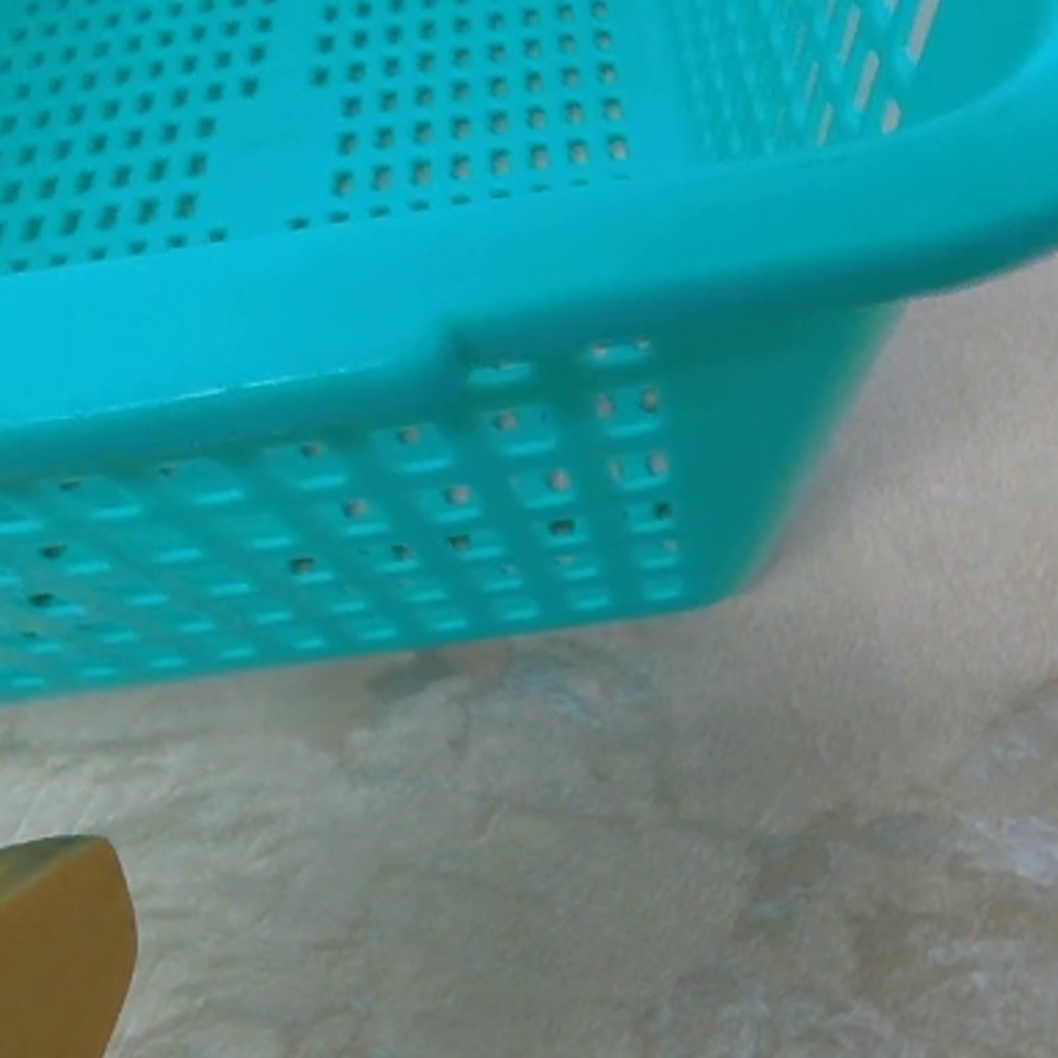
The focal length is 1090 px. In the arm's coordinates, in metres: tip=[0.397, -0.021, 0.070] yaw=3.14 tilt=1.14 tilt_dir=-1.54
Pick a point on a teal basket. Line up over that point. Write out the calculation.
Teal basket: at (329, 246)
Spot straight below the gripper: (704, 1042)
Offset right in the image ≈ -0.019 m
Offset up in the image ≈ 0.026 m
Image right, in the arm's axes = (cos(yaw), sin(yaw)) = (cos(3.14), sin(3.14)) = (-1.000, 0.002)
Image up, in the arm's axes = (-sin(yaw), cos(yaw)) = (-0.002, -1.000)
Move = offset right × image right + offset up × image up = -0.019 × (-1.000, 0.002) + 0.026 × (-0.002, -1.000) = (0.019, -0.026) m
New position = tip + move = (0.397, -0.021) + (0.019, -0.026) = (0.416, -0.047) m
Distance to move = √(0.019² + (-0.026)²) = 0.032 m
Lined up before moving (within 0.02 m)? 0.032 ≥ 0.02, so no
